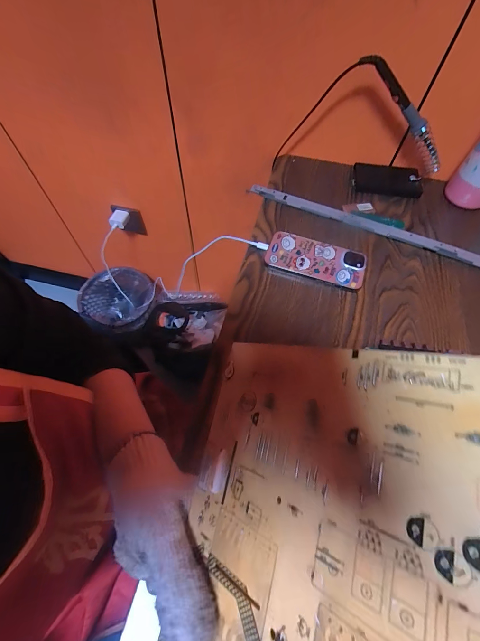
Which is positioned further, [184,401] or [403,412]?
[184,401]

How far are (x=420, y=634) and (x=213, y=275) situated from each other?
114.3 centimetres

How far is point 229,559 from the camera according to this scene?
15.7 cm

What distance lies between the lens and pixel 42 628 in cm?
21.3

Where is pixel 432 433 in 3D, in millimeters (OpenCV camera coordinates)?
(76, 45, 113)

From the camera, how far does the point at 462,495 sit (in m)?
0.102

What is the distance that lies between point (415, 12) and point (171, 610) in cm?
64.9

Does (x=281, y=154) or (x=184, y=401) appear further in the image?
(x=184, y=401)

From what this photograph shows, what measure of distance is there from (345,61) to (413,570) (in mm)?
591

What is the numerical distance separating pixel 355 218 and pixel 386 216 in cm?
5.7

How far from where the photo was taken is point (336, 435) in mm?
139

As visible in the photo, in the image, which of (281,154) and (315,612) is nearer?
(315,612)

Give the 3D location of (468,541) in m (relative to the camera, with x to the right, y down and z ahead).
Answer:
(0.077, 0.074, 0.097)

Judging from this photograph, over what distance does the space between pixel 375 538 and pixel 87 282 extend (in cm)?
112.2

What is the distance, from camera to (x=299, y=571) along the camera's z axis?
0.426 feet

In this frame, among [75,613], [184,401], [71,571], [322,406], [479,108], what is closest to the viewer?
[322,406]

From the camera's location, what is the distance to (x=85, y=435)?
26.5cm

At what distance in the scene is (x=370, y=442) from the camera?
12.8 cm

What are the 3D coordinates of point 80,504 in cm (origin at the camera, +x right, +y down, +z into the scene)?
(-14.8, 17.0, 26.7)

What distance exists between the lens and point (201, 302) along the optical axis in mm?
1051

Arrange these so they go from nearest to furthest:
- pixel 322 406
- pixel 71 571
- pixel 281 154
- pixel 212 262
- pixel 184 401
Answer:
pixel 322 406, pixel 71 571, pixel 281 154, pixel 184 401, pixel 212 262

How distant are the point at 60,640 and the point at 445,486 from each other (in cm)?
50.0

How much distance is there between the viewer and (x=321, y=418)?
147mm
